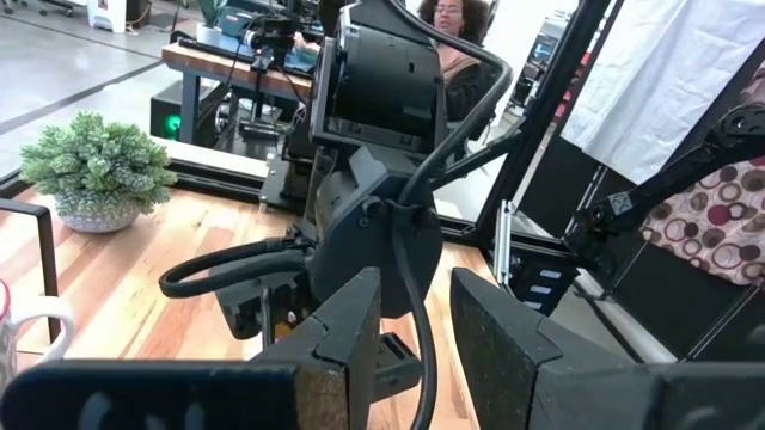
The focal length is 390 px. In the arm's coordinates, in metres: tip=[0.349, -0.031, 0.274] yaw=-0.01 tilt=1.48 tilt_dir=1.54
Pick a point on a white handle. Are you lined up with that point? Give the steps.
White handle: pixel (49, 306)
Going straight down, the gripper lands: below the image
Gap right in the image ≈ -0.185 m
Gap up in the image ≈ 0.094 m
Image right, in the arm's axes = (cos(yaw), sin(yaw)) = (cos(-0.01), sin(-0.01)) = (1.000, -0.010)
Image up, in the arm's axes = (-sin(yaw), cos(yaw)) = (0.010, 1.000)
Move = gap right × image right + gap up × image up = -0.185 × (1.000, -0.010) + 0.094 × (0.010, 1.000) = (-0.184, 0.096) m
New position = tip + move = (0.349, -0.031) + (-0.184, 0.096) = (0.165, 0.065) m
Distance to move = √((-0.184)² + 0.096²) = 0.208 m
Lined up (within 0.02 m)? 0.208 ≥ 0.02, so no
